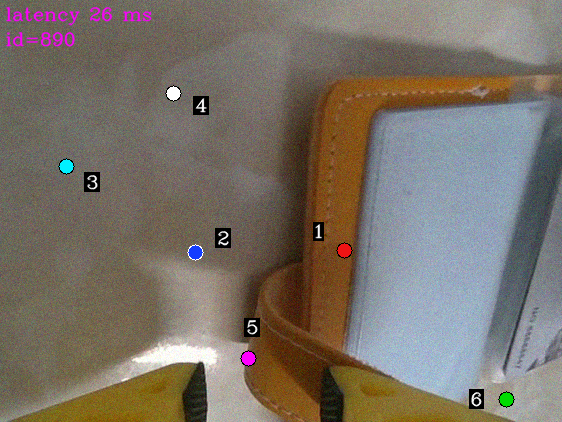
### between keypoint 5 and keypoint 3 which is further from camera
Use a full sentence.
Of keypoint 5 and keypoint 3, the more remote from the camera is keypoint 5.

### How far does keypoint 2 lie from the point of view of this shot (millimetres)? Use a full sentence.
In camera coordinates, keypoint 2 has a depth of 96 millimetres.

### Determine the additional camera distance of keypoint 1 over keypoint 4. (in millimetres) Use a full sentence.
From the camera, keypoint 1 is more distant than keypoint 4 by 21 millimetres.

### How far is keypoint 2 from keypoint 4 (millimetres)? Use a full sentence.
Taking depth into account, keypoint 2 and keypoint 4 are 32 millimetres apart.

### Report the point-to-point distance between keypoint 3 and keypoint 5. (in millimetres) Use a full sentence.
The Euclidean distance from keypoint 3 to keypoint 5 measures 54 millimetres.

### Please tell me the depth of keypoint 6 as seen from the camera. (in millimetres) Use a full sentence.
The estimated depth of keypoint 6 from the camera is 202 millimetres.

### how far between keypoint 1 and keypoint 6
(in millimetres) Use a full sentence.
Taking depth into account, keypoint 1 and keypoint 6 are 149 millimetres apart.

